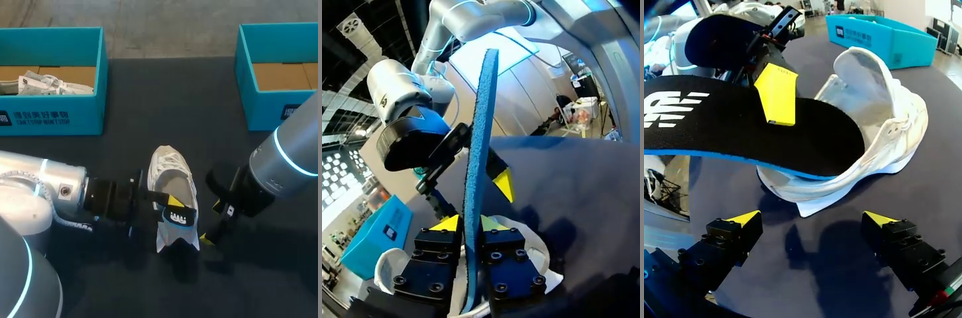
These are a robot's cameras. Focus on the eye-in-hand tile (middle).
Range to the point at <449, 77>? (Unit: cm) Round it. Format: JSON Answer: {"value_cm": 179}
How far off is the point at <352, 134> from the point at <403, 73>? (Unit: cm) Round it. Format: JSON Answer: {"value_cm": 807}
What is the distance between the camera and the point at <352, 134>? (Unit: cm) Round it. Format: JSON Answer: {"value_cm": 490}
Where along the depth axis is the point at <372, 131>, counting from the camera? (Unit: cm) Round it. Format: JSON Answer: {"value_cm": 571}
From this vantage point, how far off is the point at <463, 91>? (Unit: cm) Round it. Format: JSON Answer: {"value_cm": 190}
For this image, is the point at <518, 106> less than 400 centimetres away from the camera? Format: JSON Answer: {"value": true}
